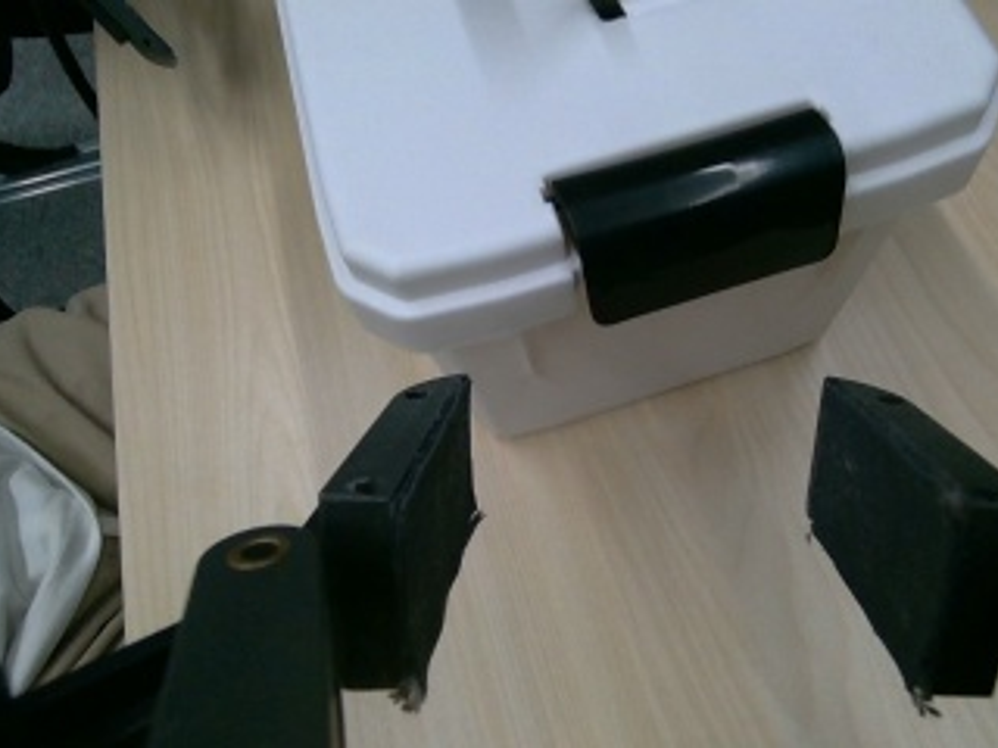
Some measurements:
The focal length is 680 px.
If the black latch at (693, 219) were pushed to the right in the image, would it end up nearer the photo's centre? no
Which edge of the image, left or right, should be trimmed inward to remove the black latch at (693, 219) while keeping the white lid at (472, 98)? right
